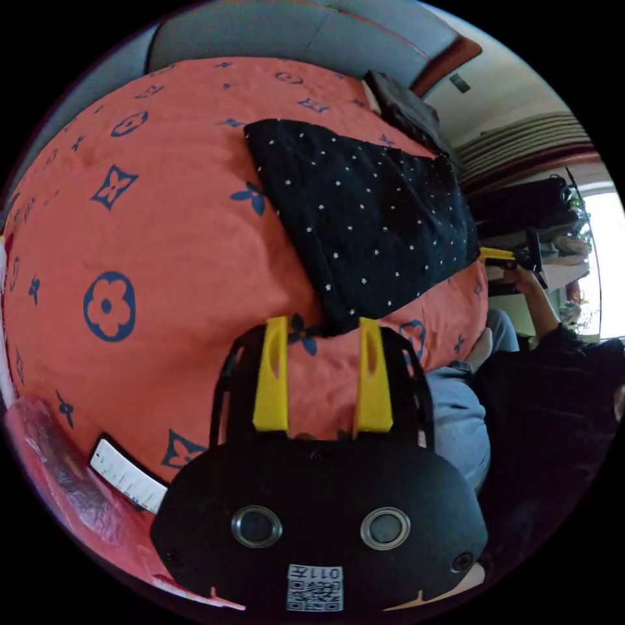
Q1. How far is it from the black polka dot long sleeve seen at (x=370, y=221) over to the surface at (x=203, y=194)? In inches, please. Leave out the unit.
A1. 7.3

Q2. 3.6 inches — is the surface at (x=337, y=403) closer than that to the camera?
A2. No.

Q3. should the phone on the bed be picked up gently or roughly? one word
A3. gently

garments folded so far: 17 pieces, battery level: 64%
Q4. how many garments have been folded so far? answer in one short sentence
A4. 17 pieces have been folded so far.

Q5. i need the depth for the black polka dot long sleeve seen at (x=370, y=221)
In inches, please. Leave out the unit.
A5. 7.5

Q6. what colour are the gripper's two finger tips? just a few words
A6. bright yellow

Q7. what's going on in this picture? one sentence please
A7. a gripper is held over a bed with a patterned orange cover, where a dark piece of fabric with small white spots is laid out and a person in jeans sits at the side.

